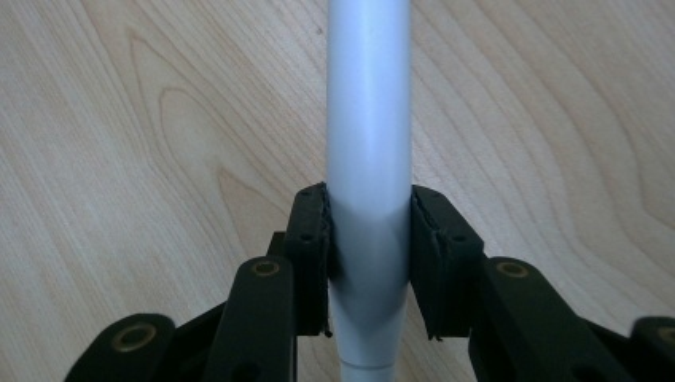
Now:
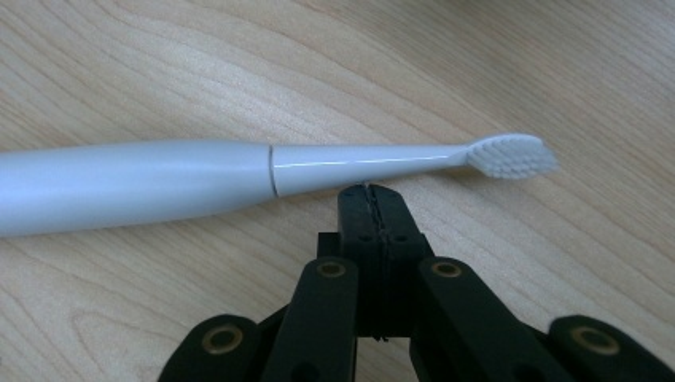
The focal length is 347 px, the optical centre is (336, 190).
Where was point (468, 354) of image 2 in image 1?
on the gripper
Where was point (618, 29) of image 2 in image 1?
out of view
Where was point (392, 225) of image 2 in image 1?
on the gripper
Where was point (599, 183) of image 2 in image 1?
out of view
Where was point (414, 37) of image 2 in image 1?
out of view
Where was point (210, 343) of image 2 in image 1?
on the gripper
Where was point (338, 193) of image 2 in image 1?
moved
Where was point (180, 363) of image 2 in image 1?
on the gripper
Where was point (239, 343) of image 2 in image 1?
on the gripper
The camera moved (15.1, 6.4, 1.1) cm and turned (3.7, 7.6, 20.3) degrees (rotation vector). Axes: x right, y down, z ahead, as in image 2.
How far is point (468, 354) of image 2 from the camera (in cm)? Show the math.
Match in image 1: it moves with the camera, so can't triangulate
Depth by eye ≈ 5.0 cm
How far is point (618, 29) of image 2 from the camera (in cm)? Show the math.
Match in image 1: out of view, so can't triangulate
Depth by eye ≈ 12.5 cm
